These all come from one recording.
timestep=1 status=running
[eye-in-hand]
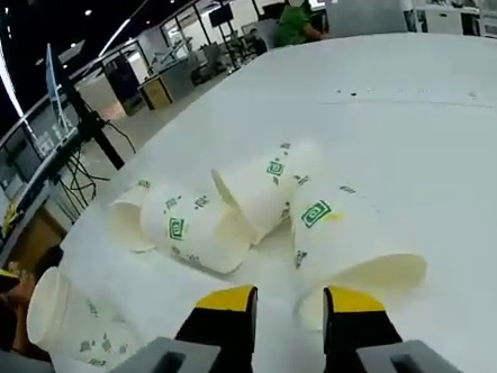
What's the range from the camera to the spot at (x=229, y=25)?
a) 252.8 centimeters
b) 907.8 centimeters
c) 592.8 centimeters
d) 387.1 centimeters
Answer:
d
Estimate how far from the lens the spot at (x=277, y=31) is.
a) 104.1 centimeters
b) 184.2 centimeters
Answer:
b
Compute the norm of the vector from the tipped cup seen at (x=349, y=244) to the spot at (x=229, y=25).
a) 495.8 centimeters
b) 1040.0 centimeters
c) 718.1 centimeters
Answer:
a
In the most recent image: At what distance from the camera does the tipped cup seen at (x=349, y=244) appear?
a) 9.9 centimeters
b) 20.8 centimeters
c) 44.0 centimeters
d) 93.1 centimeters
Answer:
a
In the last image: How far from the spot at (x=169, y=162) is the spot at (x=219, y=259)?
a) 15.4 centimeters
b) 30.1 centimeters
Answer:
b
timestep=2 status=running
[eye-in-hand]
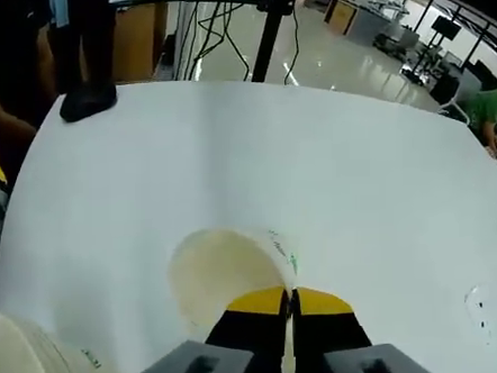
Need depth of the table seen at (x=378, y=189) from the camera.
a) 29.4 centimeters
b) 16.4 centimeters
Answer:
a
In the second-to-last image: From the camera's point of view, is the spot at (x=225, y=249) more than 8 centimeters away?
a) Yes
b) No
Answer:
a
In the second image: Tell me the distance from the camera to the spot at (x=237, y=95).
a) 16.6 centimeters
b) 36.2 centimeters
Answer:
b
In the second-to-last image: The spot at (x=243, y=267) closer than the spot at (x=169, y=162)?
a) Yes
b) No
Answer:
a
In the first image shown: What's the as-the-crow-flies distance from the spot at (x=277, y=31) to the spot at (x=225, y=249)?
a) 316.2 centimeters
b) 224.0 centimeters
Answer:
b
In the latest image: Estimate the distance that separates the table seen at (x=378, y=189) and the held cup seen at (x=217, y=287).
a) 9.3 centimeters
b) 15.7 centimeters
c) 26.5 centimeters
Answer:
c
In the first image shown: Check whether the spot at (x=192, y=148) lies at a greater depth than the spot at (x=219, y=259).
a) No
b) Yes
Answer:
b
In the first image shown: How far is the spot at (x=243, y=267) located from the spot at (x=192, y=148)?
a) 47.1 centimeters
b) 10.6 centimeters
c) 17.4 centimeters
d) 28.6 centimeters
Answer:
d
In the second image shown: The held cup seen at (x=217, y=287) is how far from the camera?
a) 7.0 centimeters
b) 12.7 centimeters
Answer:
b
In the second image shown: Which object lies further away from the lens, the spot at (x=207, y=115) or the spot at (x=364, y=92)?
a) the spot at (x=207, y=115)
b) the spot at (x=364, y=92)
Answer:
b
